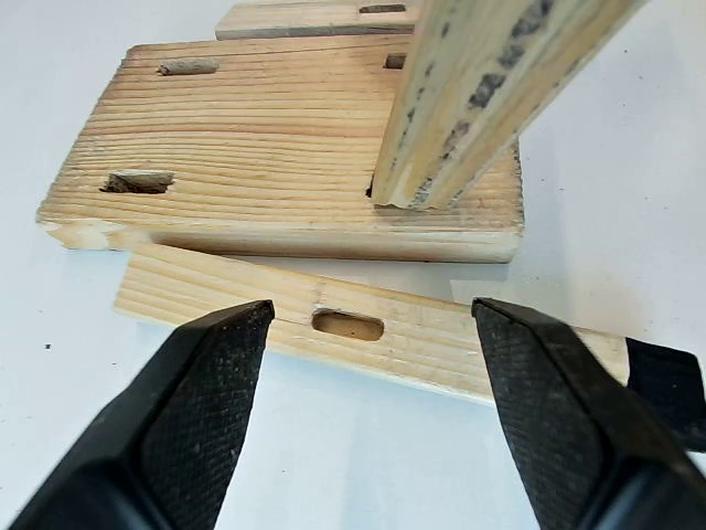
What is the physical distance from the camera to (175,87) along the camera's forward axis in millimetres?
182

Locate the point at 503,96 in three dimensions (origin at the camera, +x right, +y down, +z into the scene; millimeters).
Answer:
(35, -48, 84)

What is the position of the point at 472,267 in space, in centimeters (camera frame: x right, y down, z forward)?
(5.1, -0.9, 15.5)

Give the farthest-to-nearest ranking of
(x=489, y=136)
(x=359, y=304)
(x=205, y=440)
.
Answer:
(x=359, y=304), (x=489, y=136), (x=205, y=440)

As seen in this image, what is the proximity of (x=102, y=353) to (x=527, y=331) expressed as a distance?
184mm

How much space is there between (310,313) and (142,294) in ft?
0.252

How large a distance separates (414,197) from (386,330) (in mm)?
53

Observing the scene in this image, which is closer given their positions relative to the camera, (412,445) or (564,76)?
(564,76)

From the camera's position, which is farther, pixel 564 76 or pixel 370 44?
pixel 370 44

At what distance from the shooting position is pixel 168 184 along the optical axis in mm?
165

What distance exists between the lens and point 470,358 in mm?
121

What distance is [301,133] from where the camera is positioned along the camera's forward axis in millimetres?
161

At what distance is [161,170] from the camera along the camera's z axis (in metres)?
0.161

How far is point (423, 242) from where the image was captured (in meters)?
0.146

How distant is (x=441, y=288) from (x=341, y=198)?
61 mm

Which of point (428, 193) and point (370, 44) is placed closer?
point (428, 193)

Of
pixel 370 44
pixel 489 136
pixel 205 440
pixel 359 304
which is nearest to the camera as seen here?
pixel 205 440

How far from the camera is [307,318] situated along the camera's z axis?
13.5cm

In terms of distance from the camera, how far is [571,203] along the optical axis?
16.3cm

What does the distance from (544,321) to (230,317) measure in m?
0.071

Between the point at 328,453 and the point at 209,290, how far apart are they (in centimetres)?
8.3

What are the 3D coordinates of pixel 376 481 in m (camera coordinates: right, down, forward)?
(0.005, 0.074, 0.127)

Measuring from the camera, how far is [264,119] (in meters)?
0.167
